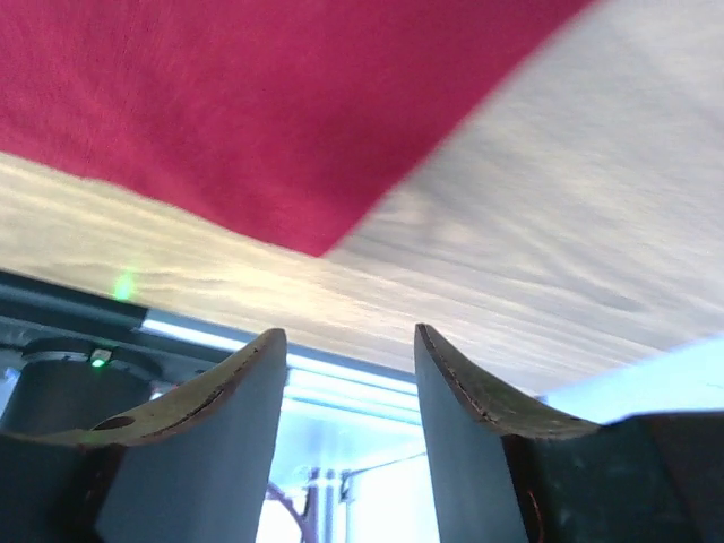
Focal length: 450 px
> Can you tell how far pixel (247, 121) is from the camera in millimeters?
115 millimeters
> Please tell me the depth of pixel (641, 22) as seen from the camera. Give it in millimeters.
93 millimeters
> depth of pixel (497, 393)
Give it in millimeters.
85 millimeters
> Report the depth value at pixel (502, 421). Give it in millimeters.
69 millimeters
> Identify whichever of pixel (477, 24) and pixel (275, 257) lies farther from the camera.
pixel (275, 257)
